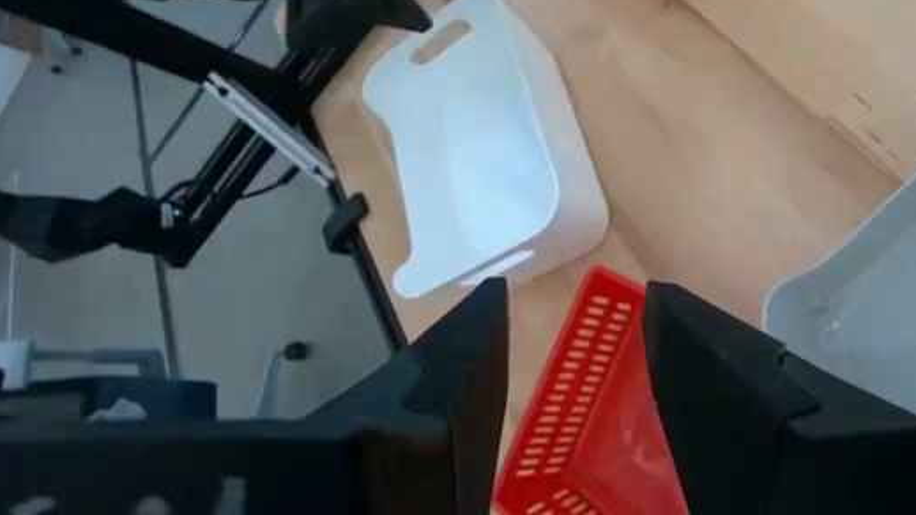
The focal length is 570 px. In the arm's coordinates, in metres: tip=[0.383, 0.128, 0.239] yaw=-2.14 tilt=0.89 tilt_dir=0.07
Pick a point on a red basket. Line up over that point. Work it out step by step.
Red basket: at (589, 464)
Where the gripper would land: (830, 353)
Gap right in the image ≈ -0.144 m
Gap up in the image ≈ -0.062 m
Image right, in the arm's axes = (cos(yaw), sin(yaw)) = (cos(-2.14), sin(-2.14)) = (-0.539, -0.842)
Image up, in the arm's axes = (-sin(yaw), cos(yaw)) = (0.842, -0.539)
Move = gap right × image right + gap up × image up = -0.144 × (-0.539, -0.842) + (-0.062) × (0.842, -0.539) = (0.025, 0.155) m
Goal = tip + move = (0.383, 0.128) + (0.025, 0.155) = (0.408, 0.283) m
Length of the move = √(0.025² + 0.155²) = 0.157 m
Lined up already (within 0.02 m)? 0.157 ≥ 0.02, so no
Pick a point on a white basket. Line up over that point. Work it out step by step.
White basket: at (503, 195)
Where the gripper would land: (830, 353)
Gap right in the image ≈ -0.213 m
Gap up in the image ≈ 0.126 m
Image right, in the arm's axes = (cos(yaw), sin(yaw)) = (cos(-2.14), sin(-2.14)) = (-0.539, -0.842)
Image up, in the arm's axes = (-sin(yaw), cos(yaw)) = (0.842, -0.539)
Move = gap right × image right + gap up × image up = -0.213 × (-0.539, -0.842) + 0.126 × (0.842, -0.539) = (0.221, 0.111) m
Goal = tip + move = (0.383, 0.128) + (0.221, 0.111) = (0.604, 0.239) m
Length of the move = √(0.221² + 0.111²) = 0.247 m
Lined up already (within 0.02 m)? 0.247 ≥ 0.02, so no
